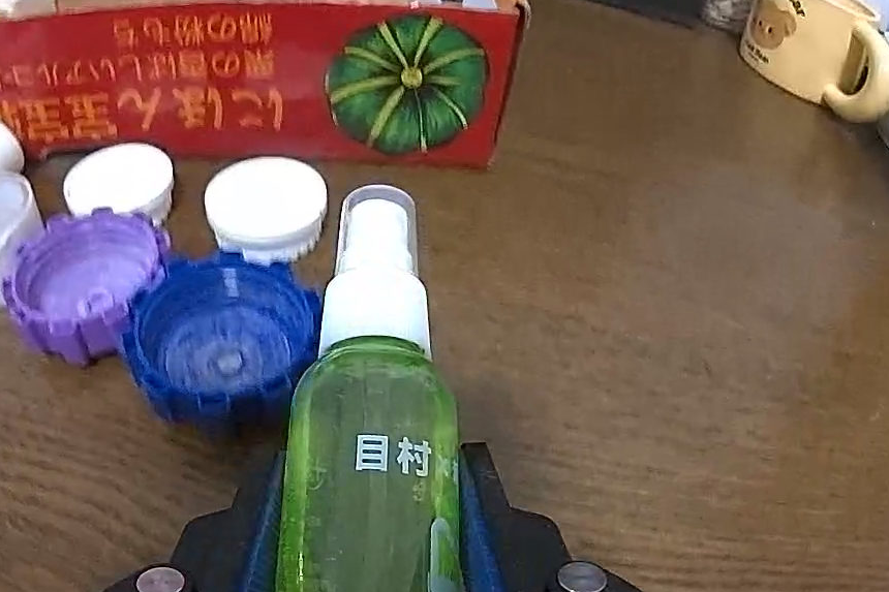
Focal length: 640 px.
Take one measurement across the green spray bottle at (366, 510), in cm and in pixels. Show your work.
Actual span ≈ 2.8 cm
Opposite edges: (282, 508), (458, 513)
Apparent span = √((458 - 282)² + (513 - 508)²) = 176 px
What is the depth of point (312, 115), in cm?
23.0
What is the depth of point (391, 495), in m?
0.10
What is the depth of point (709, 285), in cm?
21.2
